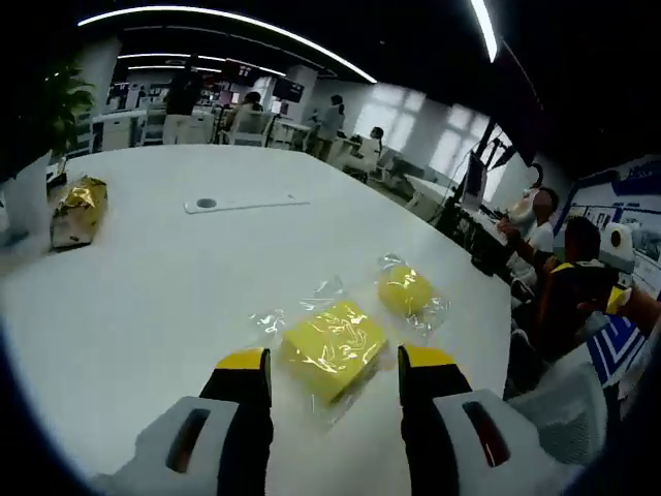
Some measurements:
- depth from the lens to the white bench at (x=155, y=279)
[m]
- 0.197 m
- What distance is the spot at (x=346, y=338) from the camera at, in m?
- 0.192 m
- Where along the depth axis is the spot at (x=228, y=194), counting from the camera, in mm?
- 434 mm
